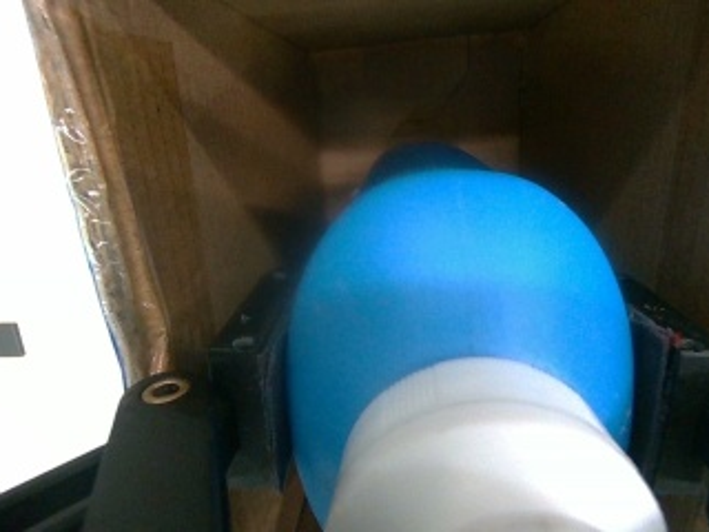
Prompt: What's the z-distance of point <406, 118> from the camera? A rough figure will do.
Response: About 22 cm from the camera.

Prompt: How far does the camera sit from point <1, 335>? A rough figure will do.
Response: The camera is 31 cm from point <1, 335>.

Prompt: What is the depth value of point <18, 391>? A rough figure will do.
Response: The camera is 32 cm from point <18, 391>.

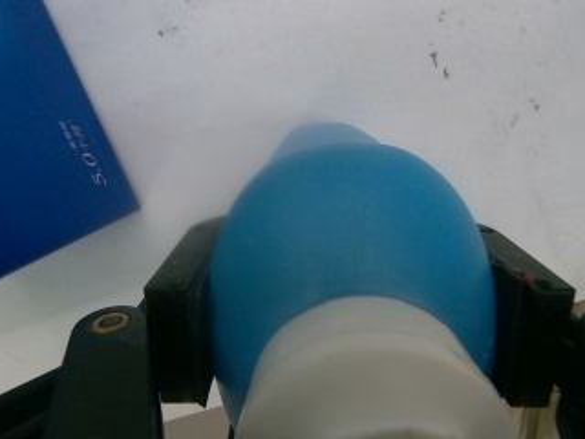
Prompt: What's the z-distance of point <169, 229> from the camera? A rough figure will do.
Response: About 23 cm from the camera.

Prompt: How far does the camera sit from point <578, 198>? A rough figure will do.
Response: The camera is 22 cm from point <578, 198>.

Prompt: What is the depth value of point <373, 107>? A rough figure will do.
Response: The camera is 21 cm from point <373, 107>.

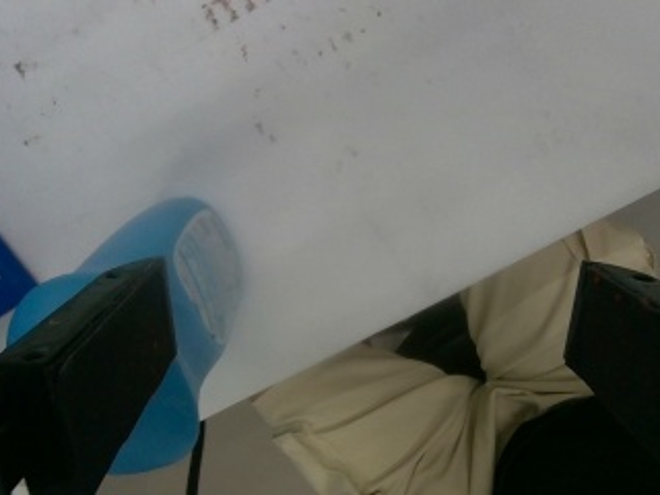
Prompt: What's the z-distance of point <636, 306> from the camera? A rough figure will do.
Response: About 8 cm from the camera.

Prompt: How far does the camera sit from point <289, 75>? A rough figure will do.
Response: The camera is 27 cm from point <289, 75>.

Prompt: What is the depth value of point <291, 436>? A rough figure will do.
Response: The camera is 48 cm from point <291, 436>.

